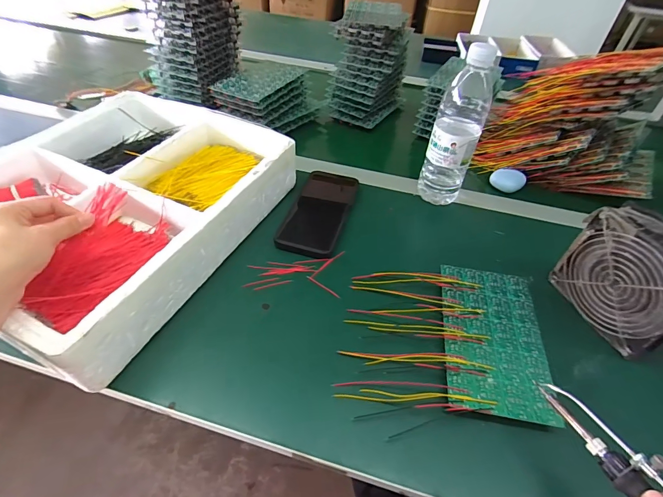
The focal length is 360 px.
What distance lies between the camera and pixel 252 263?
456 mm

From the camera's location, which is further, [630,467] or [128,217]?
[128,217]

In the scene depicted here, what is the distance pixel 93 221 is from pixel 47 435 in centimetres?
93.5

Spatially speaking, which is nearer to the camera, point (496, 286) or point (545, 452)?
point (545, 452)

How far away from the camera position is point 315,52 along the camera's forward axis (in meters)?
1.23

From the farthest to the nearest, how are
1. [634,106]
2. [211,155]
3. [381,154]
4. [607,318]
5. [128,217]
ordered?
[381,154]
[634,106]
[211,155]
[128,217]
[607,318]

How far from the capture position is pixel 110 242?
410 mm

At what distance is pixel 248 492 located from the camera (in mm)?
925

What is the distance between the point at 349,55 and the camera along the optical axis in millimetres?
685

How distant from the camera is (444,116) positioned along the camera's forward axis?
0.48m

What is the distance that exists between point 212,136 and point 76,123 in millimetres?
185

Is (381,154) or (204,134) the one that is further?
(381,154)

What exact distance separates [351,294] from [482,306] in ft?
0.49

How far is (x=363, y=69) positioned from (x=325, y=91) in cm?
8.6

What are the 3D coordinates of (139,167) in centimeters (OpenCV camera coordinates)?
(-25.0, -10.5, 47.1)

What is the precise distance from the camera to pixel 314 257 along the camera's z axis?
0.47 metres

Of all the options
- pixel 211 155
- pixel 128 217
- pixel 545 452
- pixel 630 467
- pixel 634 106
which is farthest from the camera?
pixel 634 106

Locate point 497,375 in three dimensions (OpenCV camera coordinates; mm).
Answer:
(162, 124, 355)

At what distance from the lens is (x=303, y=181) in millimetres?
568

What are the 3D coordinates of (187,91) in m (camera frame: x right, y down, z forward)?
(-0.275, -0.301, 0.694)

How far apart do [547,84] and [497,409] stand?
0.54 meters

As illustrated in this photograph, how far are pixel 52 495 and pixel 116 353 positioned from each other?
0.90 meters

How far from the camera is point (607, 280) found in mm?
386
